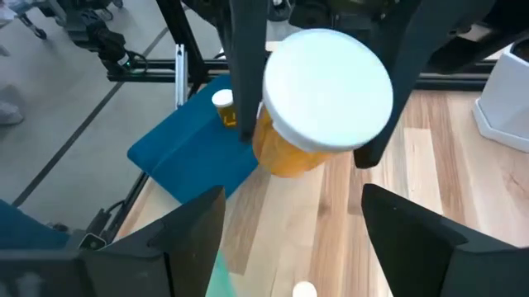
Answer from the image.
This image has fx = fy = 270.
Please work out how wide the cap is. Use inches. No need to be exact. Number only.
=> 2
